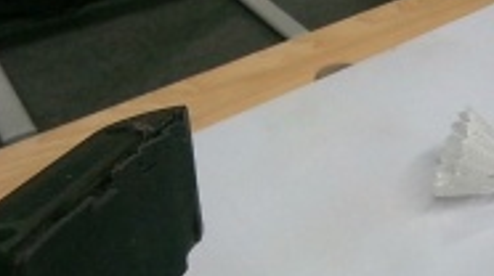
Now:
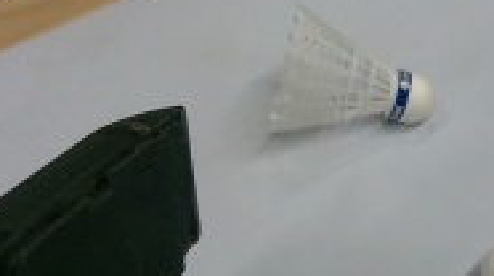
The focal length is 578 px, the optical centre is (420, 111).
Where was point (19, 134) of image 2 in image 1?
[262, 176]
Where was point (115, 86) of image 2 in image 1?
[322, 147]
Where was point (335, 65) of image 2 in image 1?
[492, 153]
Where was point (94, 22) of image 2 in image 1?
[302, 96]
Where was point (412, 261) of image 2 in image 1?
out of view
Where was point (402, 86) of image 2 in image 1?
out of view
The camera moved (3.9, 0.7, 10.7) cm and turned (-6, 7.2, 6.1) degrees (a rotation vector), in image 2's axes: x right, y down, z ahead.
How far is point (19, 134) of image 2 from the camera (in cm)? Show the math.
Match in image 1: (262, 176)
Lens distortion: small
Without the rotation = (262, 176) rotated by (6, -7.2, -6.1) degrees = (187, 138)
Parallax in x = 187 - 19 = 168 px
Pixels from centre = 187 - 420 = -233 px
Depth = (focal length · move right - pixels from centre · move ahead) / parallax = (578 · 3.9 - (-233) · 10.7) / 168 = (2254.2 - (-2493.1)) / 168 = 4747.3 / 168 = 28.3 cm
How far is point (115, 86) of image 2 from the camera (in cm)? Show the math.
Match in image 1: (322, 147)
Lens distortion: small
Without the rotation = (322, 147) rotated by (6, -7.2, -6.1) degrees = (247, 101)
Parallax in x = 247 - 115 = 132 px
Pixels from centre = 247 - 420 = -173 px
Depth = (focal length · move right - pixels from centre · move ahead) / parallax = (578 · 3.9 - (-173) · 10.7) / 132 = (2254.2 - (-1851.1)) / 132 = 4105.3 / 132 = 31.1 cm
